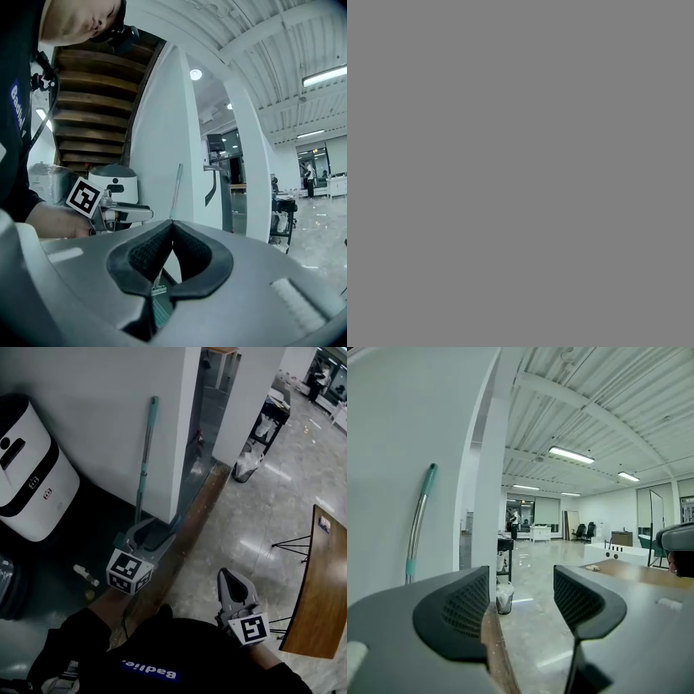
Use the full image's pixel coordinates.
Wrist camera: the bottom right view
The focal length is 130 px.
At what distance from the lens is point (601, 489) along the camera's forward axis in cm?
467.6

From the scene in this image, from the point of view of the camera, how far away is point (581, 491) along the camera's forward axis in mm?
4774

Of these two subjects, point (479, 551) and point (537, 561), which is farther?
point (537, 561)

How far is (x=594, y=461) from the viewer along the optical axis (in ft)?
10.007

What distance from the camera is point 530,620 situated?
1.276 m

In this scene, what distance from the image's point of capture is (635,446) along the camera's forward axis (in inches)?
77.43

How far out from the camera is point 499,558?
1956 mm

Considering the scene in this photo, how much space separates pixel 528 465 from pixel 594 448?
6.363ft

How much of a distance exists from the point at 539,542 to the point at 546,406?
4.756 metres

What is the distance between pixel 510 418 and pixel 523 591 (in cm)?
292.8

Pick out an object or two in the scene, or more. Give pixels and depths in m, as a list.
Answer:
- mop handle (418,525): 0.257 m

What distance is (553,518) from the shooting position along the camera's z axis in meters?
5.274

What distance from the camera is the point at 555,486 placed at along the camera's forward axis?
477.7cm

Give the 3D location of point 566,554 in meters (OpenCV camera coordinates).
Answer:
(1.536, 1.174, 4.116)

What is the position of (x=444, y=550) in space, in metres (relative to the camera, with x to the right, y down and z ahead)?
(-0.196, 0.082, 0.305)

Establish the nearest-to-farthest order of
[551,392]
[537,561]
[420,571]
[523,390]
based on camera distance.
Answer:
[420,571], [551,392], [523,390], [537,561]

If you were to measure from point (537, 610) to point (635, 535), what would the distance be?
500.5 centimetres
